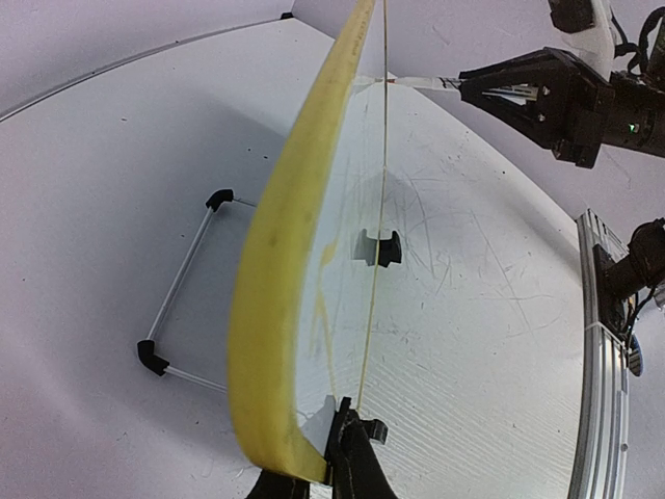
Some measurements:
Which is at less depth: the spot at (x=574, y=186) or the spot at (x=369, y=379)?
the spot at (x=369, y=379)
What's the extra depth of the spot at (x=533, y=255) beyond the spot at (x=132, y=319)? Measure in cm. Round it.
23 cm
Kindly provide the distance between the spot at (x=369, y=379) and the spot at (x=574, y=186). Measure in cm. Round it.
60 cm
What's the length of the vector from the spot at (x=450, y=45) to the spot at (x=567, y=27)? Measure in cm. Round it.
45 cm
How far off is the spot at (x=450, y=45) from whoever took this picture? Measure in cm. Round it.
56 cm
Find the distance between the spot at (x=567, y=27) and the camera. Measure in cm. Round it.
17 cm
